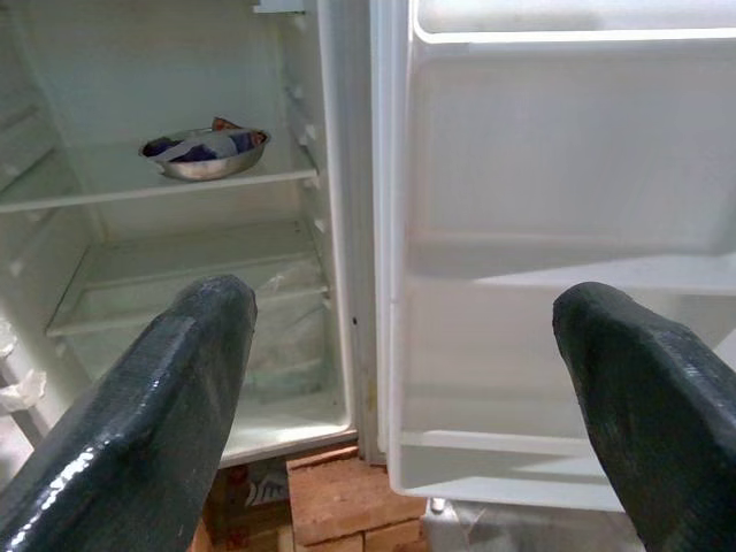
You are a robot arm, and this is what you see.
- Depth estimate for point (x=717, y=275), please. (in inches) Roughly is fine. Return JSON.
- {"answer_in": 16}
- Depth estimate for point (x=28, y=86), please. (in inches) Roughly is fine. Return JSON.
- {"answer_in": 25}
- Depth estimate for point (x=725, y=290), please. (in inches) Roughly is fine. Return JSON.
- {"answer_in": 16}
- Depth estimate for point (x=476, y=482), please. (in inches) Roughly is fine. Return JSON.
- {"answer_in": 24}
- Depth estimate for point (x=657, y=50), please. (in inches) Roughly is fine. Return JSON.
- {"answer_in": 13}
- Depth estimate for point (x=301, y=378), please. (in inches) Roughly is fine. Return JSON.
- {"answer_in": 31}
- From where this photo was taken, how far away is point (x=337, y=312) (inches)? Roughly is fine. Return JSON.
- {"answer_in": 25}
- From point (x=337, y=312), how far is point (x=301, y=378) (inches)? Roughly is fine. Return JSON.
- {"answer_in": 8}
